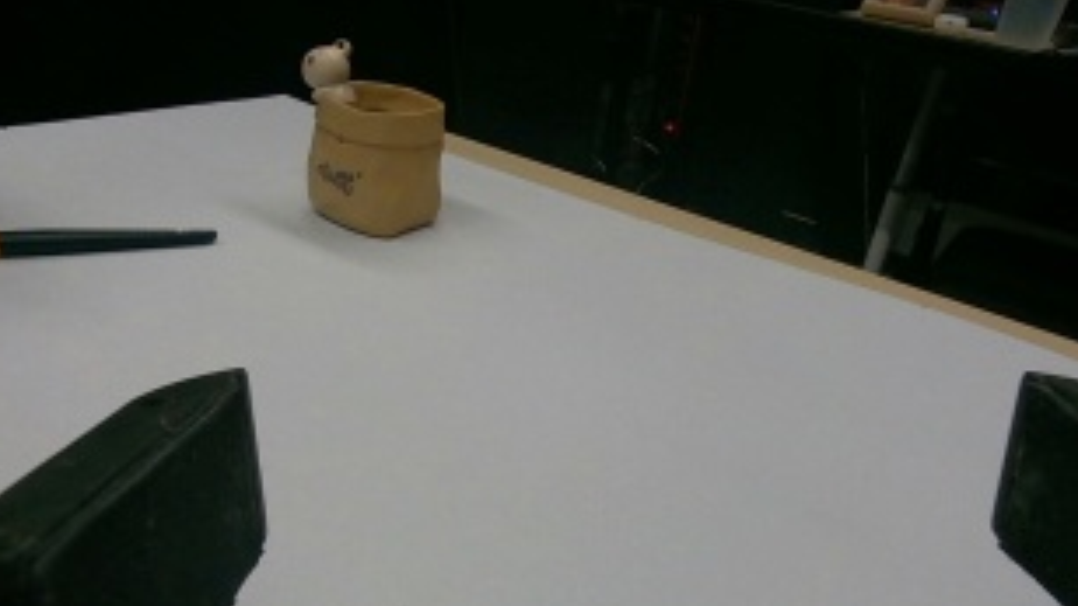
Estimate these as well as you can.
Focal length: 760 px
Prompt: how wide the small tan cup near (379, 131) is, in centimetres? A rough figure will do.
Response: 8 centimetres

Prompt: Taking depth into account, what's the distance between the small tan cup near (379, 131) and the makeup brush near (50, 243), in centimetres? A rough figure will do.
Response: 18 centimetres

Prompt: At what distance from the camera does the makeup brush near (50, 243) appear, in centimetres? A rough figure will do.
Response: 39 centimetres

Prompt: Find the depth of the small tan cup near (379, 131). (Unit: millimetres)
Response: 432 millimetres

